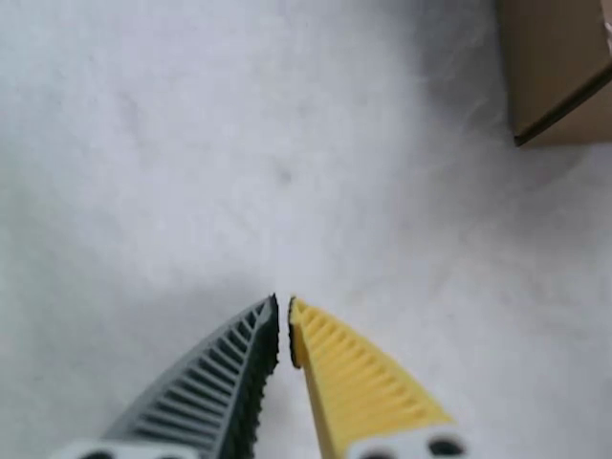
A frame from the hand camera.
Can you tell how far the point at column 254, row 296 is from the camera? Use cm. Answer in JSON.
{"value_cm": 15.0}
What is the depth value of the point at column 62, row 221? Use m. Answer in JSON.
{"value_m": 0.157}
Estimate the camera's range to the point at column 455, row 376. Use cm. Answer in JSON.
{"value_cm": 14.4}
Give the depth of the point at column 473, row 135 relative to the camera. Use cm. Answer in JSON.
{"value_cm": 15.7}
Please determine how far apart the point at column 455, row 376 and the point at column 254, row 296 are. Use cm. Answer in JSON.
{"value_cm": 7.3}
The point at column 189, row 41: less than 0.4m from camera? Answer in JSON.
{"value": true}
